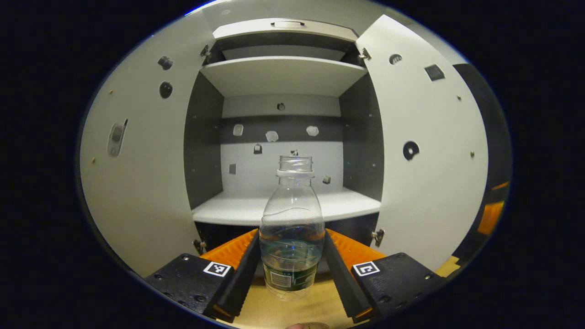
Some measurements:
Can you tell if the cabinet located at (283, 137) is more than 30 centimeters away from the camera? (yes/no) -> yes
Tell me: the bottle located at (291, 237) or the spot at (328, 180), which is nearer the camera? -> bottle located at (291, 237)
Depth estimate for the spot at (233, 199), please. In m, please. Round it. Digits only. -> 0.42
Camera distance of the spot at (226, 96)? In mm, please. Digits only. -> 500
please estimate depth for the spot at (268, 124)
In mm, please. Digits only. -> 535
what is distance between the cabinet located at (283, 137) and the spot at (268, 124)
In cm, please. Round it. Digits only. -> 8
